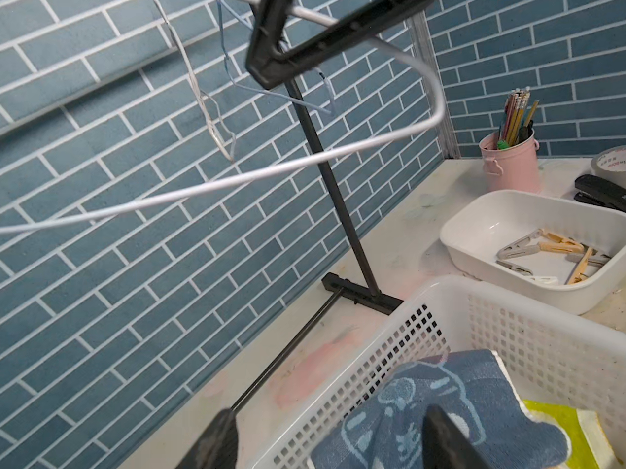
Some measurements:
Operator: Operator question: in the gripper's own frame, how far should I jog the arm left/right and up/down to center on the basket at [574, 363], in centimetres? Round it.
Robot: The gripper should go 23 centimetres to the right and 16 centimetres down.
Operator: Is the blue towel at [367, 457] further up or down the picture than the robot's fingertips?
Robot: In the picture, the blue towel at [367, 457] appears further down.
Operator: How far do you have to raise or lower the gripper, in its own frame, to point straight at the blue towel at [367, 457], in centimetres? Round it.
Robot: Move the gripper 23 centimetres down.
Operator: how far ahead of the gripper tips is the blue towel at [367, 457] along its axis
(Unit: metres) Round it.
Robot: Around 0.12 metres forward.
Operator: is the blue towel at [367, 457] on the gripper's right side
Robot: yes
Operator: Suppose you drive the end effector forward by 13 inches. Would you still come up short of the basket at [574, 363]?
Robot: no
